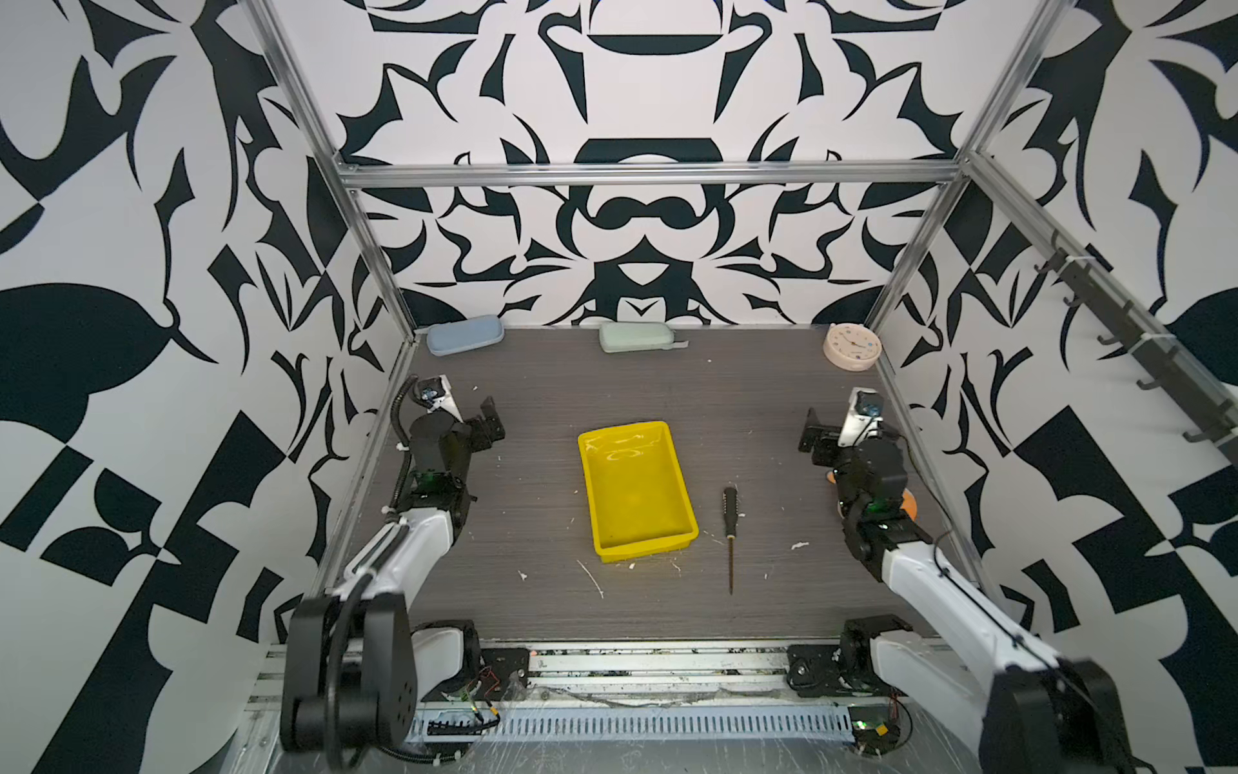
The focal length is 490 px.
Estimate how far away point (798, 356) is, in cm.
118.2
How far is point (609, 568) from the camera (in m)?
0.863
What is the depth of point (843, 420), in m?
0.737
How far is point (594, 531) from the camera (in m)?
0.828
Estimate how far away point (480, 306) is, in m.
1.231
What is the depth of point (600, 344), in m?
1.174
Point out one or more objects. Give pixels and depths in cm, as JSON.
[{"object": "black handled screwdriver", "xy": [729, 500], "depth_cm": 92.3}, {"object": "yellow plastic bin", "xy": [638, 503], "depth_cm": 93.0}, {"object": "green eyeglass case", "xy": [614, 338], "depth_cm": 117.1}, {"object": "pink round clock", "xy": [851, 346], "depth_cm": 116.5}]
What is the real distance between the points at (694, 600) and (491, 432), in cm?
44.6
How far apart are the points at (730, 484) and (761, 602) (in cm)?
21.6
